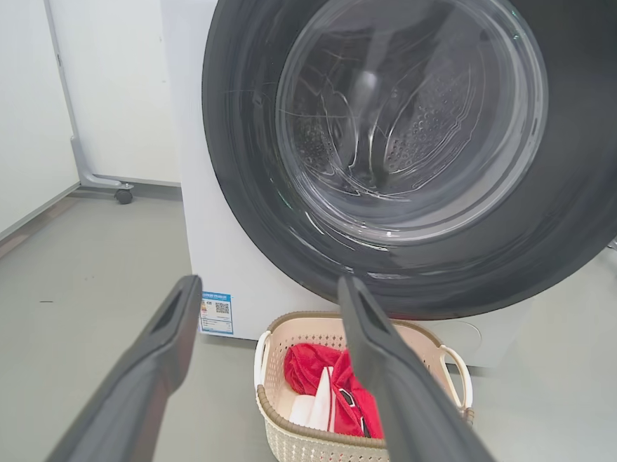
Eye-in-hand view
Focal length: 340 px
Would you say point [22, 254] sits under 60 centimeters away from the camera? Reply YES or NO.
NO

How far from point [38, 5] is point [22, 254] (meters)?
~0.695 meters

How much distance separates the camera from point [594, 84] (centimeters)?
~38.4 centimeters

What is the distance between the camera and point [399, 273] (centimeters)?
~50.2 centimeters

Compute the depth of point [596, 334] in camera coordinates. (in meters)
~0.818 meters

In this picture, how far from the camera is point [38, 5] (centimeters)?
~88.5 centimeters

